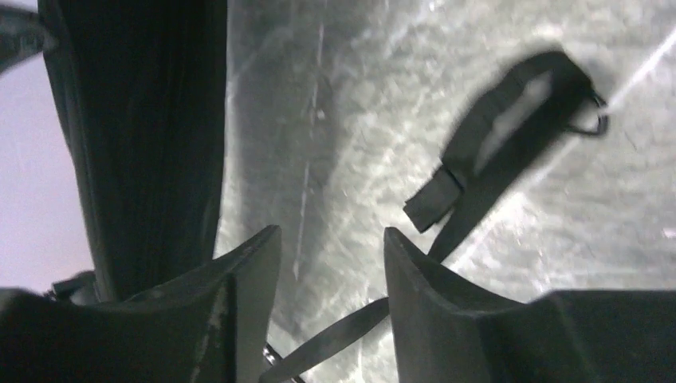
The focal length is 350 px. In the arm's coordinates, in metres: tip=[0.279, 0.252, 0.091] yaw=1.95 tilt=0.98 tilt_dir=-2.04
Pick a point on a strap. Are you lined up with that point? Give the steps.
Strap: at (494, 152)
Where the gripper would land if lowered straight down: (428, 202)
Error right in the image ≈ 0.037 m
Error up in the image ≈ 0.033 m
Image right, in the arm's axes = (cos(yaw), sin(yaw)) = (cos(1.95), sin(1.95)) = (-0.370, 0.929)
Image up, in the arm's axes = (-sin(yaw), cos(yaw)) = (-0.929, -0.370)
Move = error right × image right + error up × image up = 0.037 × (-0.370, 0.929) + 0.033 × (-0.929, -0.370) = (-0.044, 0.022) m
New position = tip + move = (0.279, 0.252) + (-0.044, 0.022) = (0.235, 0.274) m
Length of the move = √((-0.044)² + 0.022²) = 0.049 m
Lined up (within 0.02 m)? 0.049 ≥ 0.02, so no
